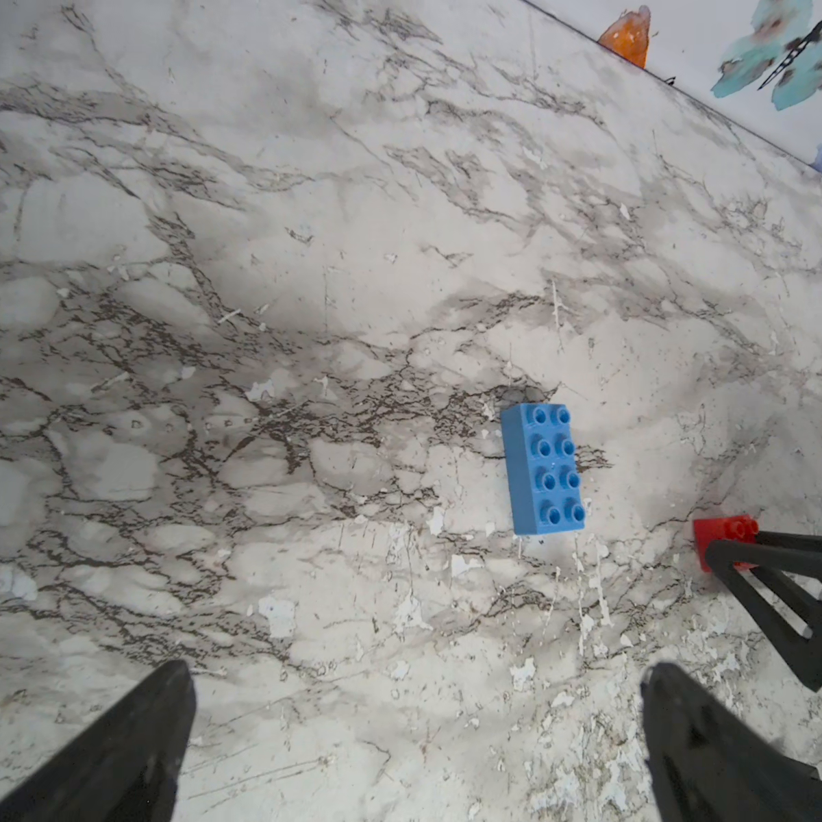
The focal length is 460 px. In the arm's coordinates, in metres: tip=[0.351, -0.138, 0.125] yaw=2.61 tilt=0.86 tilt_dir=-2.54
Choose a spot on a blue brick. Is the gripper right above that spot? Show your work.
Blue brick: pixel (544, 468)
Where the gripper would land: (296, 621)
Offset right in the image ≈ 0.118 m
Offset up in the image ≈ 0.066 m
Image right, in the arm's axes = (cos(yaw), sin(yaw)) = (cos(2.61), sin(2.61)) = (-0.862, 0.507)
Image up, in the arm's axes = (-sin(yaw), cos(yaw)) = (-0.507, -0.862)
Move = offset right · image right + offset up · image up = 0.118 · (-0.862, 0.507) + 0.066 · (-0.507, -0.862) = (-0.135, 0.003) m
Target = tip + move = (0.351, -0.138) + (-0.135, 0.003) = (0.216, -0.135) m
Length of the move = √((-0.135)² + 0.003²) = 0.135 m
Lined up (within 0.02 m)? 0.135 ≥ 0.02, so no
